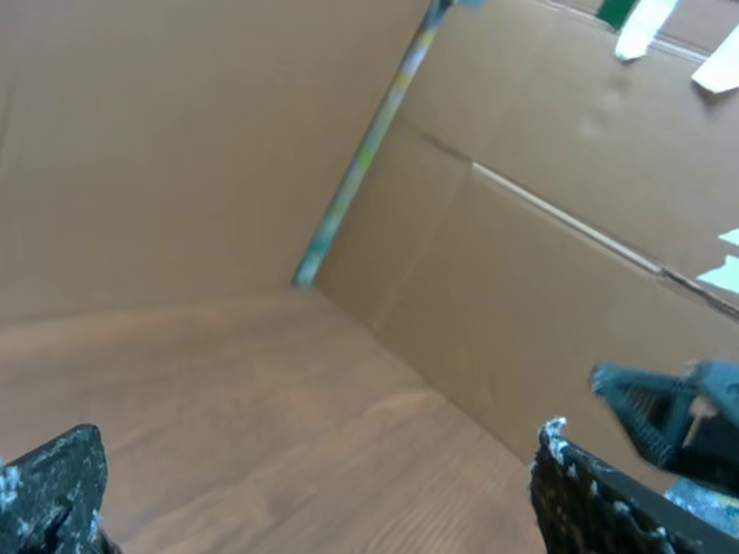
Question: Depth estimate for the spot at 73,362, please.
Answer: Approximately 67.7 centimeters.

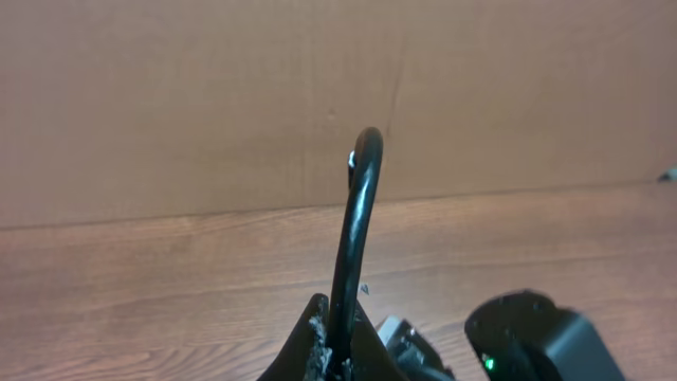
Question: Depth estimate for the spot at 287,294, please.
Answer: Approximately 58.9 centimeters.

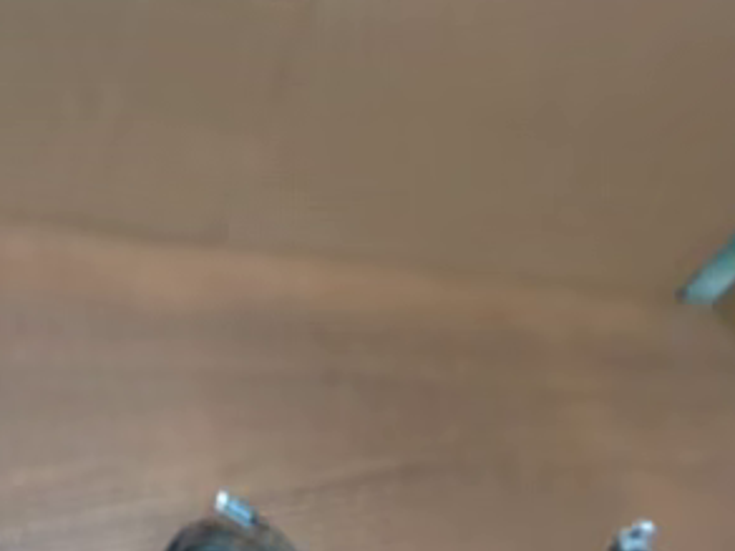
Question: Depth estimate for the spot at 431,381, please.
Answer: Approximately 78.8 centimeters.

